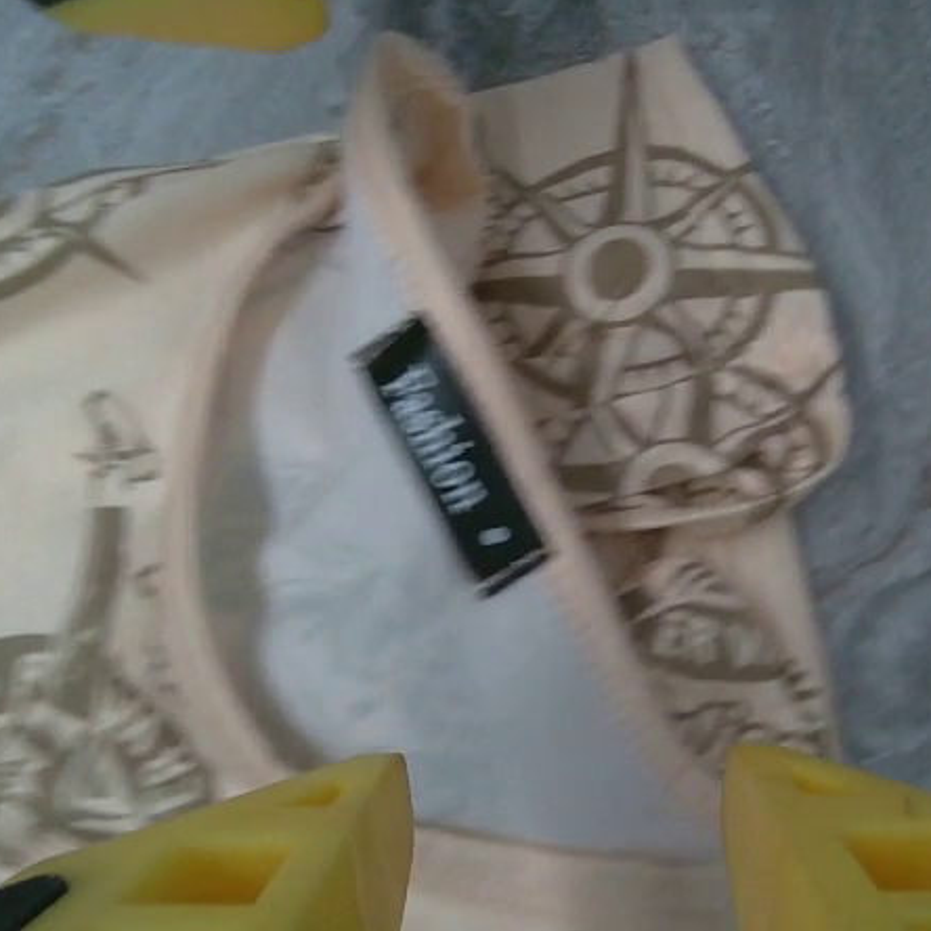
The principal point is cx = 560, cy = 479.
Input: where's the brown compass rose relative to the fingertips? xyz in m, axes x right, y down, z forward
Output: (0.012, -0.081, 0.085)
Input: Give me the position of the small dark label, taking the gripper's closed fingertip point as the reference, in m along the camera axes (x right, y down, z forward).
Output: (-0.019, -0.040, 0.050)
